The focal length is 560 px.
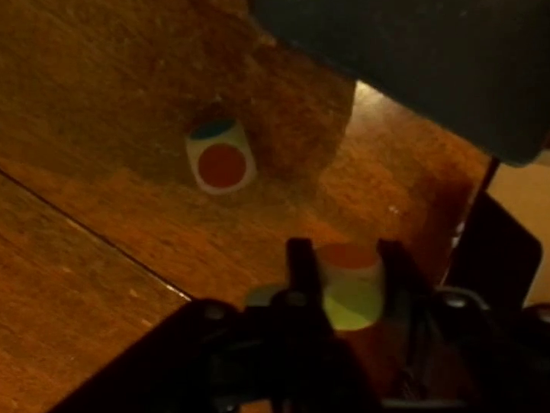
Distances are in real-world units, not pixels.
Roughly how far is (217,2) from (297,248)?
8.0 cm

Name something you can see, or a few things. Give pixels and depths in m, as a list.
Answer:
- held cube (352, 289): 0.152 m

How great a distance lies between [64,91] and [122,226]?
0.171ft

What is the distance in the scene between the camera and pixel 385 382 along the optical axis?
25.7 cm

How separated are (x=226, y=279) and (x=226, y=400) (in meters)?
0.102

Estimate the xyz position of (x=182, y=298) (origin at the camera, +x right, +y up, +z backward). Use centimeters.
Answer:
(-3.7, -3.7, -22.2)

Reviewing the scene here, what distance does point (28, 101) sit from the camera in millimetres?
177

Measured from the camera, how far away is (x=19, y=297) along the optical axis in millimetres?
210

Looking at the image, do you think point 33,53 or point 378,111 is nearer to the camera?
point 33,53

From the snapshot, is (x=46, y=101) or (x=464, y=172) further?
(x=464, y=172)

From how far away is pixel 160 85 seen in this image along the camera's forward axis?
18.2cm

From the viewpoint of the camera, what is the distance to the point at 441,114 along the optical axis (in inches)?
6.58

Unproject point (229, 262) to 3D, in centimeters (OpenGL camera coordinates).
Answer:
(-1.8, -2.2, -21.7)

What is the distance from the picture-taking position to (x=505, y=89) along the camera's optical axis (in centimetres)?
17.0

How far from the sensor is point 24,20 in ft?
0.545

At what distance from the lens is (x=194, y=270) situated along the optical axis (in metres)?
0.216

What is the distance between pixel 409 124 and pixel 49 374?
176 millimetres

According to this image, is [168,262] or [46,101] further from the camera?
[168,262]
